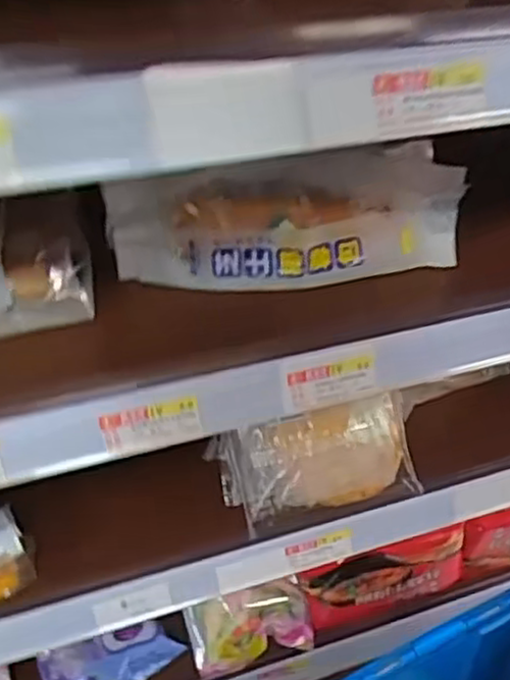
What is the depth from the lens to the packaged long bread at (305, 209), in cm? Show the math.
Edges: (107, 239), (466, 190)
Real size across the line of sight ~ 26.6 cm
Size in the image = sqrt((466 - 107)**2 + (239 - 190)**2) = 362 px
Focal length ~ 750 px
Distance from the camera = focal length * real size / size in the image = 750 * 26.6 / 362 = 55.1 cm
